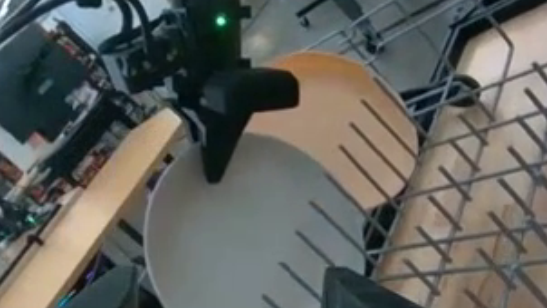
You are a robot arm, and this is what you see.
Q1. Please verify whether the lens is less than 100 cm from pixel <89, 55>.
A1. No.

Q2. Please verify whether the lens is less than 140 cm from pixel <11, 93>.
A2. No.

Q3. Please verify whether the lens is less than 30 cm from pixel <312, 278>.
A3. No.

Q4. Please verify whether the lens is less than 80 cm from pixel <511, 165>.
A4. Yes.

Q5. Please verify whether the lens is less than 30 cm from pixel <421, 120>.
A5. No.

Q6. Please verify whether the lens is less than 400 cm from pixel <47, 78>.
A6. Yes.

